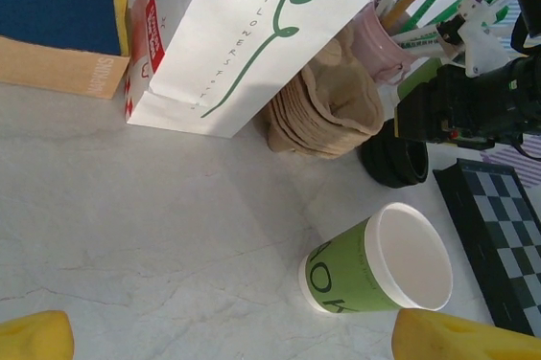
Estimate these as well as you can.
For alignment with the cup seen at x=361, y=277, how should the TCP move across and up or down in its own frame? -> Right: 102 mm; down: 117 mm
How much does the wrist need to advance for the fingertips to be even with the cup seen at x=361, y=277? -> 163 mm
